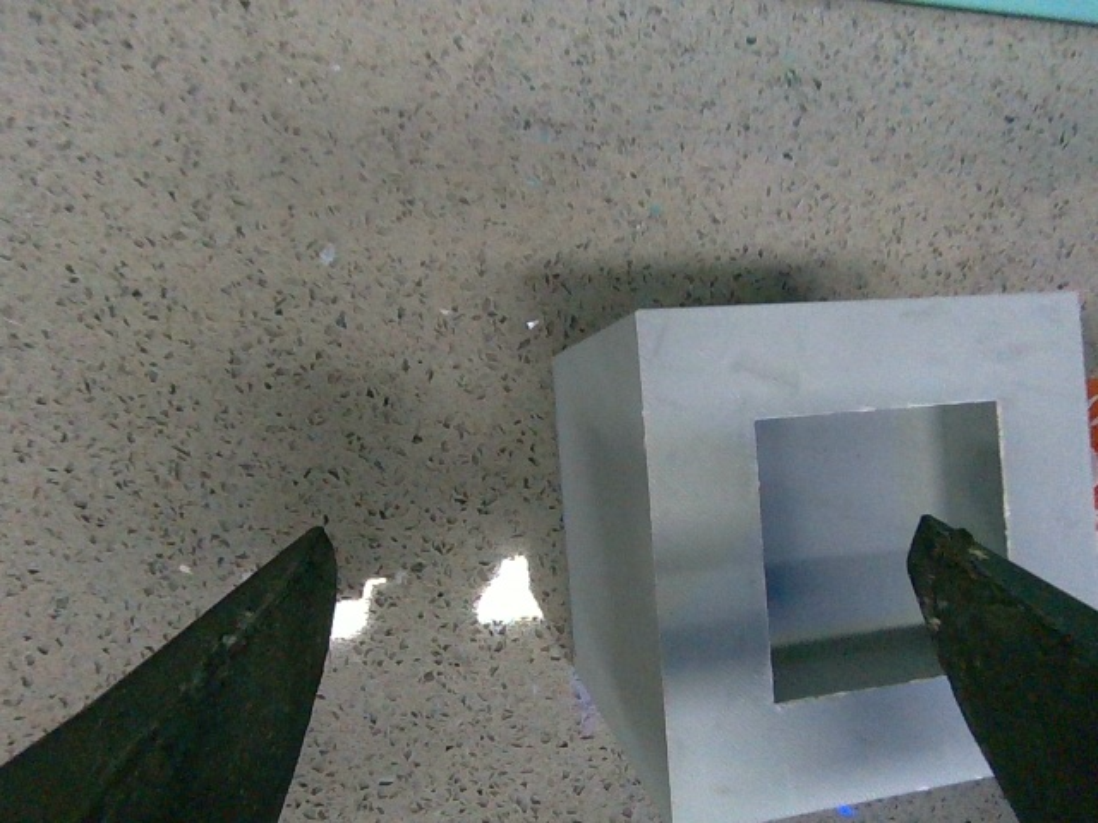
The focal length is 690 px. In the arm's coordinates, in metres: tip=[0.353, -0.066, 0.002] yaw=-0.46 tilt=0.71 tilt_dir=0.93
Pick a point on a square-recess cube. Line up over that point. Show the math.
Square-recess cube: at (748, 703)
Going straight down, the gripper lands at: (527, 541)
Offset right in the image ≈ 0.028 m
Offset up in the image ≈ -0.026 m
Image right, in the arm's axes = (cos(yaw), sin(yaw)) = (cos(-0.46), sin(-0.46)) = (0.896, -0.444)
Image up, in the arm's axes = (-sin(yaw), cos(yaw)) = (0.444, 0.896)
Move = offset right · image right + offset up · image up = 0.028 · (0.896, -0.444) + (-0.026) · (0.444, 0.896) = (0.014, -0.036) m
Target = tip + move = (0.353, -0.066) + (0.014, -0.036) = (0.367, -0.102) m
Distance to move = √(0.014² + (-0.036)²) = 0.039 m
Lined up to begin with (within 0.02 m)? 0.039 ≥ 0.02, so no
